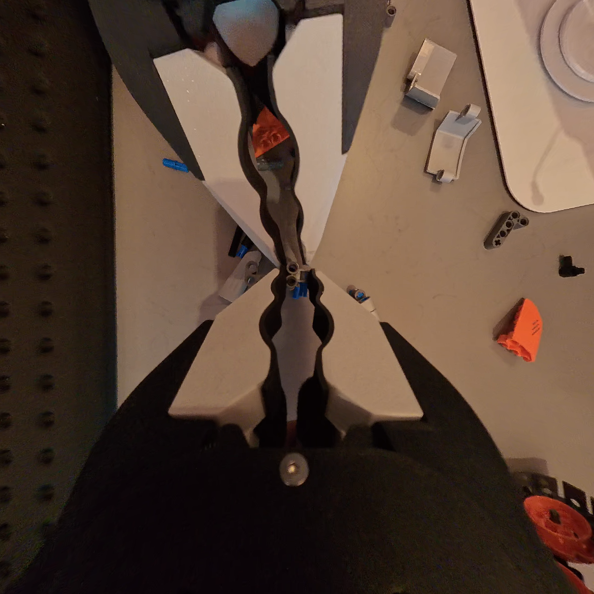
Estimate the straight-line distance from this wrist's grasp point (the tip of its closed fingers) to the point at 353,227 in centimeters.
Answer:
6.1

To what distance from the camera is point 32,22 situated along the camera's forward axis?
5.78 inches

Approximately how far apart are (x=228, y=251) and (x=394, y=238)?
120mm

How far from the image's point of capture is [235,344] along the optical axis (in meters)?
0.08

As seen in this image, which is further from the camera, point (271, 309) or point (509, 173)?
point (509, 173)

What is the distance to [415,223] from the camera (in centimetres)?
18.3

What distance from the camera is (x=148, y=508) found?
0.04 metres

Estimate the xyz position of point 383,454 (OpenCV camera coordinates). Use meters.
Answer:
(0.018, 0.033, 0.052)

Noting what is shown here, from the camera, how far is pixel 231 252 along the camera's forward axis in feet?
0.56

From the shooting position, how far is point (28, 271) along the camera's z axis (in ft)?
0.48

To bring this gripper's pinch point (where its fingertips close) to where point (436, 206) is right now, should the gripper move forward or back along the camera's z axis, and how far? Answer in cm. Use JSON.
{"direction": "forward", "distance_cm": 3.2}

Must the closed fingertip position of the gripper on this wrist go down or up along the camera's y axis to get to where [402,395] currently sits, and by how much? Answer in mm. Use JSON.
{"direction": "down", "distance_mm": 42}

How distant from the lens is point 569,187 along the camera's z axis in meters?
0.19

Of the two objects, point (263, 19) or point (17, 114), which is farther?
point (17, 114)

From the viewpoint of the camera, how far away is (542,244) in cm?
18.8

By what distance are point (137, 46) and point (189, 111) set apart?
2.2 centimetres

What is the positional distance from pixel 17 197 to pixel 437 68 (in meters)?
0.29

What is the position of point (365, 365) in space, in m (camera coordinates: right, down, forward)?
(0.021, 0.021, 0.077)

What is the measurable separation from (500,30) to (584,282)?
0.649 feet

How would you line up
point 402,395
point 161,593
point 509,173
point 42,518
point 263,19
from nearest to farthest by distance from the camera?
point 161,593
point 402,395
point 263,19
point 42,518
point 509,173

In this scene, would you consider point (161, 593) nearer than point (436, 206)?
Yes

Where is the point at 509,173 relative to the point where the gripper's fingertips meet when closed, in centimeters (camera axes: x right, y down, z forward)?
(15.6, -7.6, 3.1)

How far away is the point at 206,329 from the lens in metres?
0.09

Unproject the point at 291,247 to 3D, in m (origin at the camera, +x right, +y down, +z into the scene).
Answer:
(-0.004, -0.036, 0.178)

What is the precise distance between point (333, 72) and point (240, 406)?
0.375 ft

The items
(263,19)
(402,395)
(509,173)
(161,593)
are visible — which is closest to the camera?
(161,593)

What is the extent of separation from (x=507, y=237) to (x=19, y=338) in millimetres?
331
